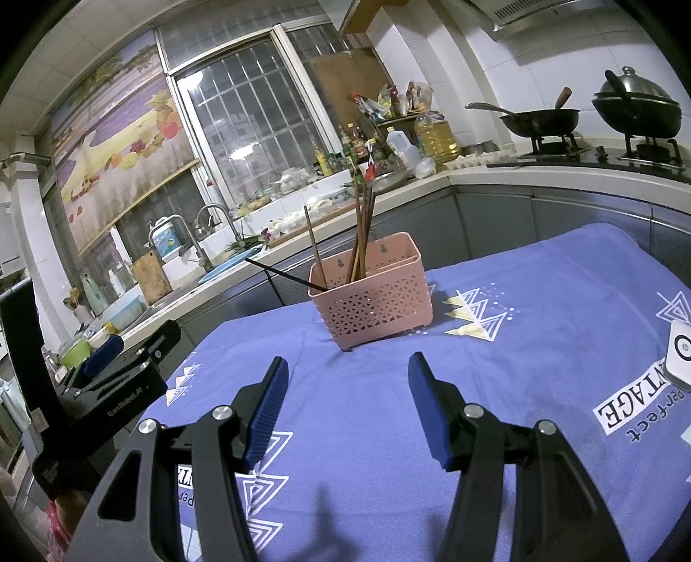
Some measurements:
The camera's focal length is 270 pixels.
[request] What is the direct line distance between the surface at x=202, y=345 and the surface at x=524, y=294 in centimetres? Answer in a sentence.
[reply] The surface at x=202, y=345 and the surface at x=524, y=294 sit about 75.1 centimetres from each other.
[request] Is the surface at x=450, y=493 nearer than 8 centimetres to the camera or not?
[reply] no
[request] Give me the depth of the surface at x=482, y=242. I need it in centimetres. Answer in a sentence.
[reply] The camera sees the surface at x=482, y=242 at a depth of 89.7 centimetres.
